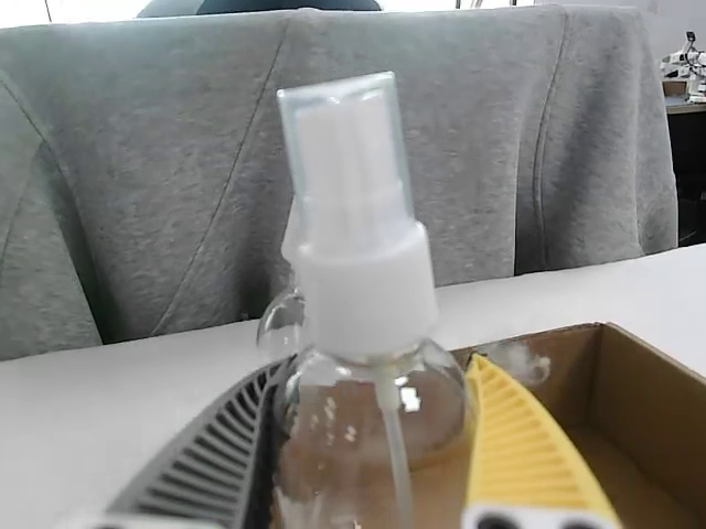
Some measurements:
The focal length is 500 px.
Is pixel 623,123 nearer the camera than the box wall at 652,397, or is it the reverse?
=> the box wall at 652,397
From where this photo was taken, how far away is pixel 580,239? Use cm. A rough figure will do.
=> 41 centimetres
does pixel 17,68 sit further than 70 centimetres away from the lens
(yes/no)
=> no
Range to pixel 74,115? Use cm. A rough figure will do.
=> 31 centimetres
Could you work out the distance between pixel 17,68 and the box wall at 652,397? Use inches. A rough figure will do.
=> 15 inches
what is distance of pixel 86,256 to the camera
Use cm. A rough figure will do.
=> 35 centimetres
